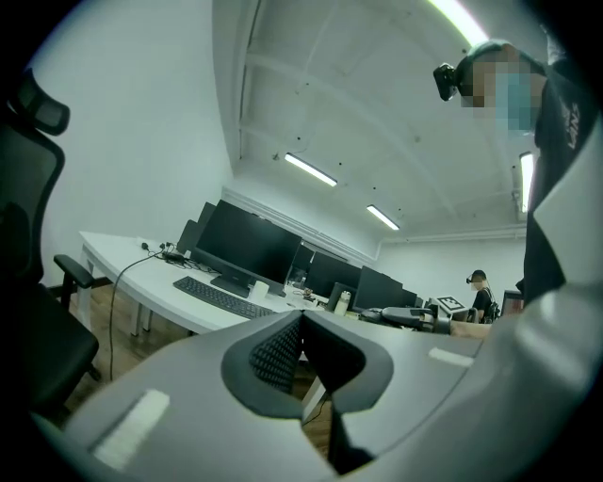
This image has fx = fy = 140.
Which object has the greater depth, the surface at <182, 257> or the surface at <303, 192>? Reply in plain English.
It's the surface at <303, 192>.

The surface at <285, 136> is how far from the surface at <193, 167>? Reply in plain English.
That's roughly 2.04 m.

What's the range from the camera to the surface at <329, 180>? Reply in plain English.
It's 2.78 m away.

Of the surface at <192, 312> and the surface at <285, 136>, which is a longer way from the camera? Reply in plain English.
The surface at <285, 136> is deeper.

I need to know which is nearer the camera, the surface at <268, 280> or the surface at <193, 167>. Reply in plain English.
The surface at <268, 280> is nearer.

